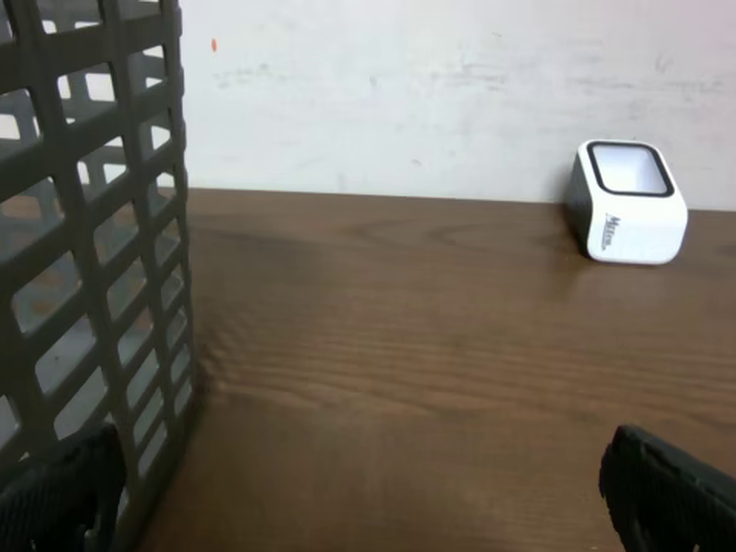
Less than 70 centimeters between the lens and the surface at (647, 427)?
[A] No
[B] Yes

B

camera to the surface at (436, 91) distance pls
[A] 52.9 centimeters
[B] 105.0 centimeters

A

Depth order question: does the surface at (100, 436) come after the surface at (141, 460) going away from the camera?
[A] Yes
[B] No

B

